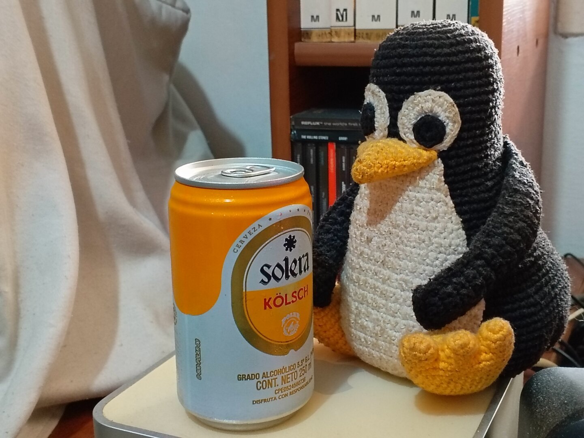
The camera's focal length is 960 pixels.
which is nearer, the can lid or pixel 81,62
The nearer one is the can lid.
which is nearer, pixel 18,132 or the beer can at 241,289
The nearer one is the beer can at 241,289.
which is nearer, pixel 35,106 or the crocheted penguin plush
The nearer one is the crocheted penguin plush.
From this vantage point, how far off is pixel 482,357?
Its depth is about 39.4 cm.
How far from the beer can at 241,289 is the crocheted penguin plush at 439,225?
About 8.7 cm, straight-line.
